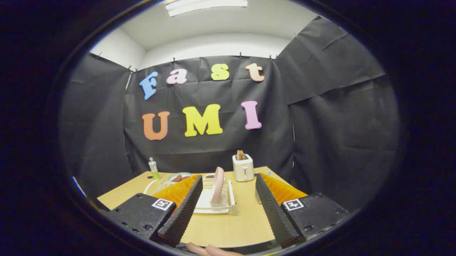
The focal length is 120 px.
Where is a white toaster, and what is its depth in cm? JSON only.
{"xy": [243, 168], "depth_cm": 69.9}
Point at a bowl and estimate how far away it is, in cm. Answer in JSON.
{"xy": [180, 176], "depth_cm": 78.4}
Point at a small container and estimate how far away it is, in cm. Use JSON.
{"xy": [210, 176], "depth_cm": 82.7}
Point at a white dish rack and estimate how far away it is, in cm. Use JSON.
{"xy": [205, 197], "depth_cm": 50.0}
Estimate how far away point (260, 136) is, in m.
1.10
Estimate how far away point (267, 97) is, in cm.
109.7
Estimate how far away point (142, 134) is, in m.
0.92
